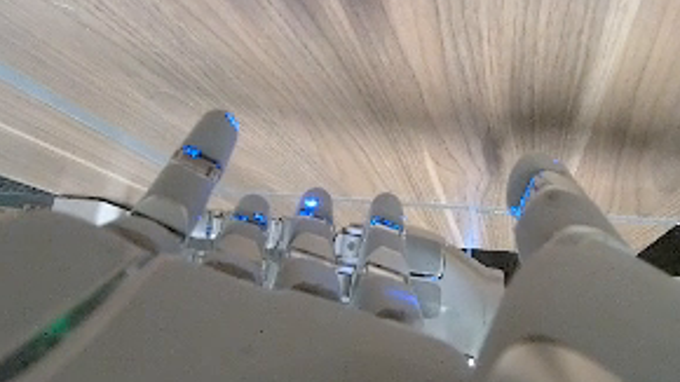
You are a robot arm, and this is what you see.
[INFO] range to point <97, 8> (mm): 255
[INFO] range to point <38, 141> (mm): 492
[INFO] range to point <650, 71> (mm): 217
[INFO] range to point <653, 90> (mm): 232
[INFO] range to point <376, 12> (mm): 216
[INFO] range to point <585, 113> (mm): 268
